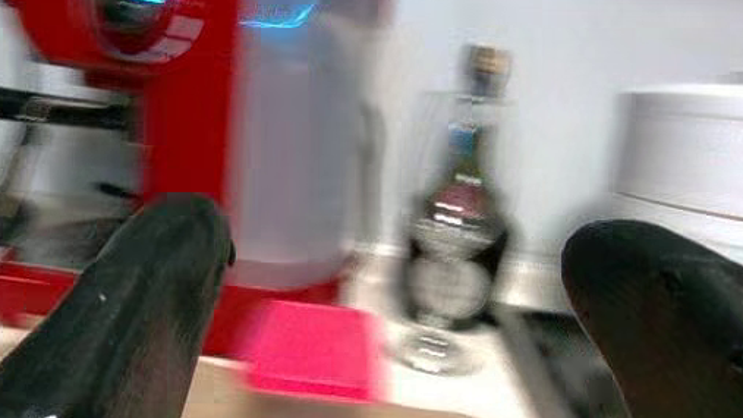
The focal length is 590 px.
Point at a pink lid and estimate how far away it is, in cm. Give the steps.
Position in the image: (304, 349)
Opposite edges: (244, 344), (376, 357)
Apparent size = sqrt((376 - 244)^2 + (357 - 344)^2) = 133 px
Actual size ≈ 5.9 cm
Distance = focal length * actual size / apparent size = 590 * 5.9 / 133 = 26.2 cm
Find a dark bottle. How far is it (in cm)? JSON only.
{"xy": [460, 229], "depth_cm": 43.1}
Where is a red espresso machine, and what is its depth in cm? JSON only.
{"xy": [229, 46], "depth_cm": 36.0}
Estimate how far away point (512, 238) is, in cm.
47.0
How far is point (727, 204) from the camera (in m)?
0.340
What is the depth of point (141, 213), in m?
0.087
